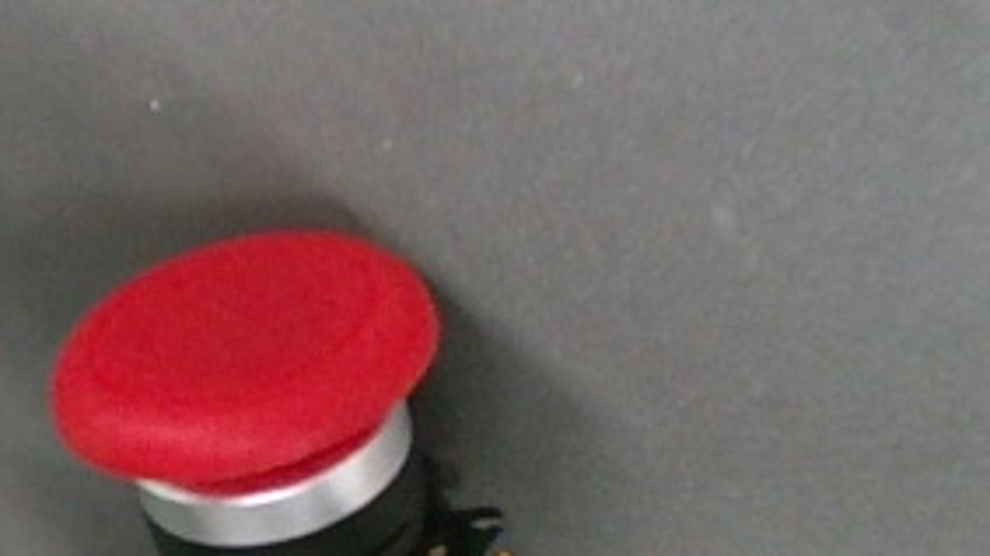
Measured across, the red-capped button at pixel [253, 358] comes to 3.8 cm.
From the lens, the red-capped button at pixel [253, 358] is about 12.6 cm away.
